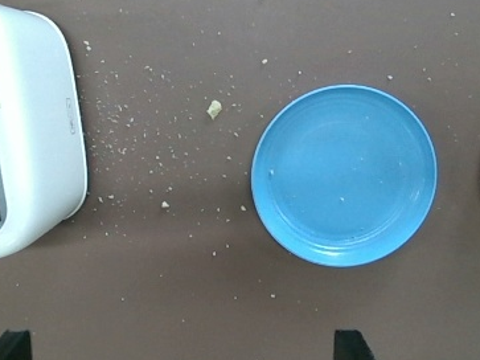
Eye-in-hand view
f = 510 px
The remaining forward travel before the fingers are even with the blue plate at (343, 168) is 16 inches.
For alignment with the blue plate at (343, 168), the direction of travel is right.
